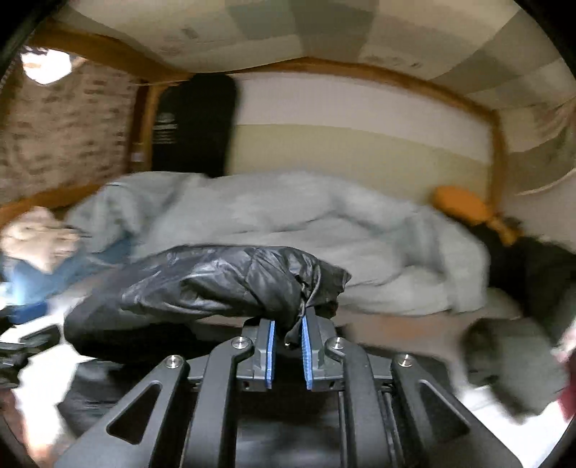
> How much more depth does the surface at (197, 170) have than the surface at (176, 282)? In inches, please. Leave out the unit.
36.3
> How much more depth does the surface at (314, 132) have than the surface at (254, 200)? In inches, please. Leave out the unit.
12.7
> How much more depth does the surface at (212, 71) have than the surface at (466, 261)? In inches, please. Leave out the unit.
10.8
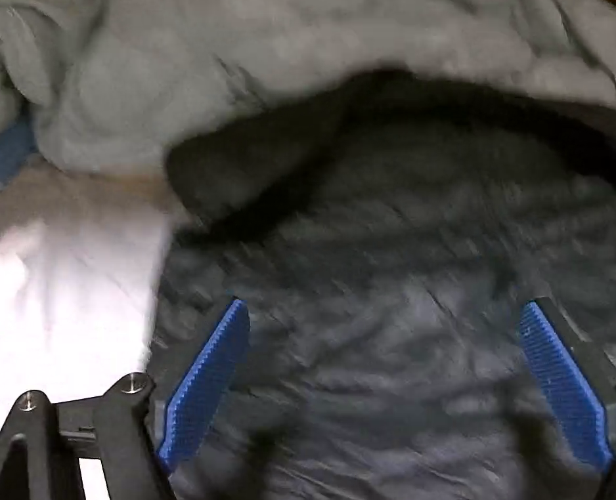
> How much more depth does the surface at (525, 226) have than the surface at (93, 440)? In inches, please. Leave out the unit.
9.7
> How much more depth does the surface at (234, 176) have than the surface at (492, 357)? In inches, please. Leave out the unit.
4.4
